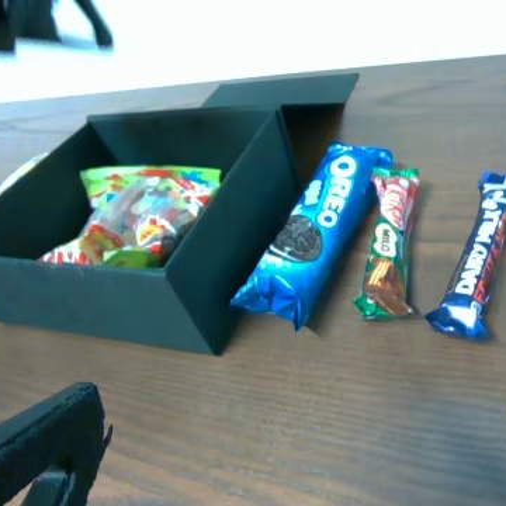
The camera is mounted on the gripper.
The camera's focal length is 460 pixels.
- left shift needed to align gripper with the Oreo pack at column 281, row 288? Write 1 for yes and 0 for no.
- 1
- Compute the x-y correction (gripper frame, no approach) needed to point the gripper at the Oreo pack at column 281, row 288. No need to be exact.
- 2 cm left; 6 cm down.
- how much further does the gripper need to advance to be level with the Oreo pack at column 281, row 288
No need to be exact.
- ~17 cm.
